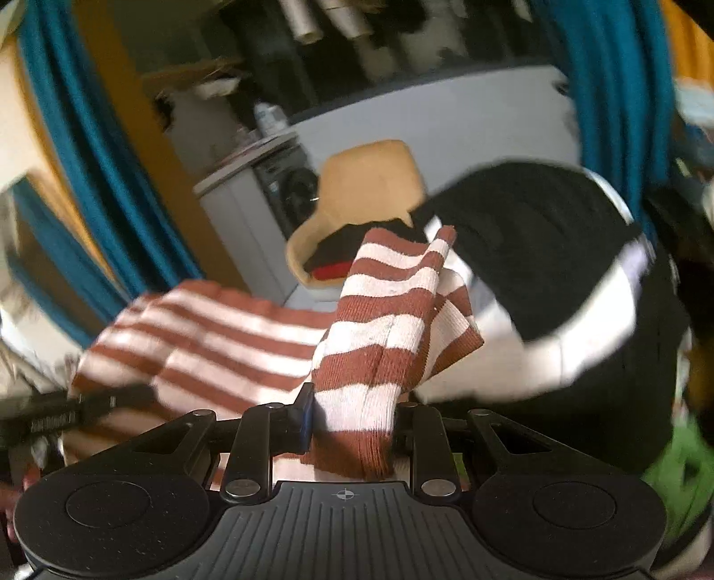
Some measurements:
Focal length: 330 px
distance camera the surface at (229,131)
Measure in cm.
Somewhere near 245.5 cm.
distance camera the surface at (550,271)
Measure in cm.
Somewhere near 38.4 cm.
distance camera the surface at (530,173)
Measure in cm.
Somewhere near 52.1 cm.
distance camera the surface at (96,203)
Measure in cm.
Somewhere near 103.4 cm.
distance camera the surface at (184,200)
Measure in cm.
Somewhere near 143.0 cm.
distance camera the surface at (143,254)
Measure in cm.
Somewhere near 124.2 cm.
